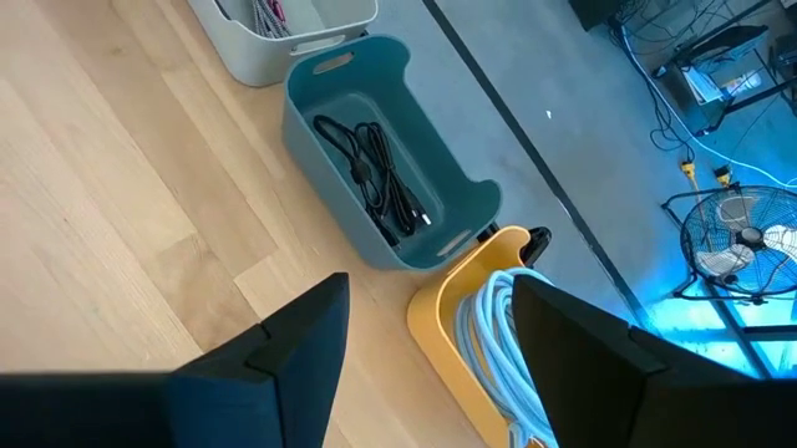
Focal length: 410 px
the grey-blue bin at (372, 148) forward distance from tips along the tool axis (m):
0.319
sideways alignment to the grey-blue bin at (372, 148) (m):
left 0.036
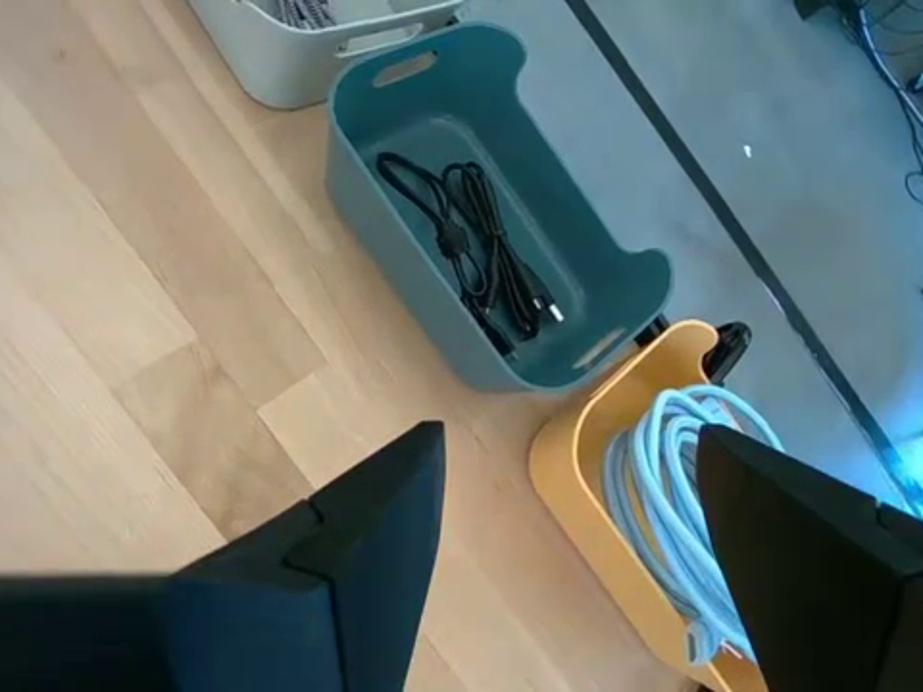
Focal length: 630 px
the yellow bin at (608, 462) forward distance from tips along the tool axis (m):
0.208
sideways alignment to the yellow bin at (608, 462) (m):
right 0.039
